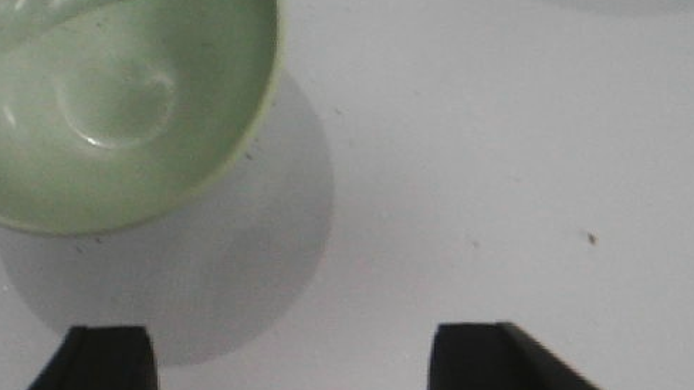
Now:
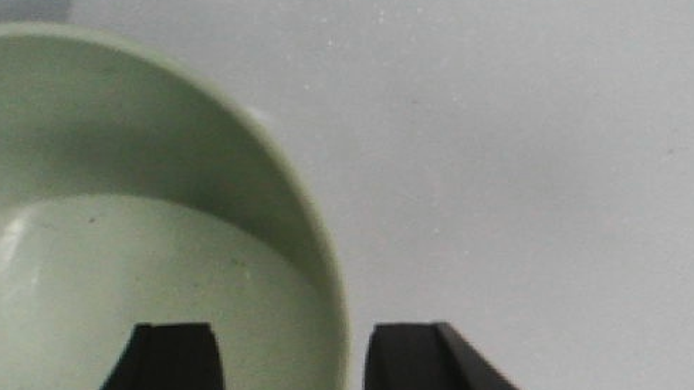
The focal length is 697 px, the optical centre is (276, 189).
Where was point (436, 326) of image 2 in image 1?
on the gripper
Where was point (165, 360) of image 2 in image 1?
on the gripper
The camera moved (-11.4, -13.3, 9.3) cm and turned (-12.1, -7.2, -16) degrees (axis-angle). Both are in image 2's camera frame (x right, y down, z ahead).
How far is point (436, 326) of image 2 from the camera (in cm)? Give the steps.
Same point in image 1: it moves with the camera, so can't triangulate
Depth ≈ 10.7 cm
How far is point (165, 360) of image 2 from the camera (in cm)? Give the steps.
Same point in image 1: it moves with the camera, so can't triangulate
Depth ≈ 9.8 cm
